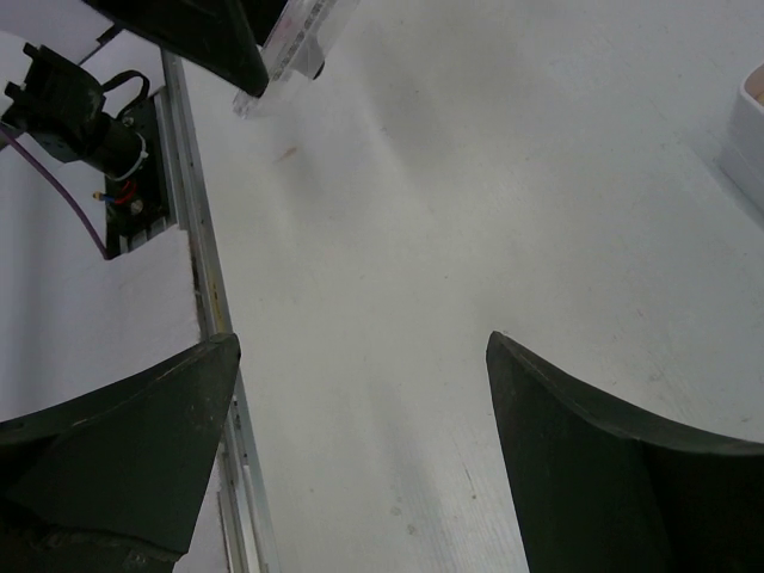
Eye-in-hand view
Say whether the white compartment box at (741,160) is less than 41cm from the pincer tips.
Yes.
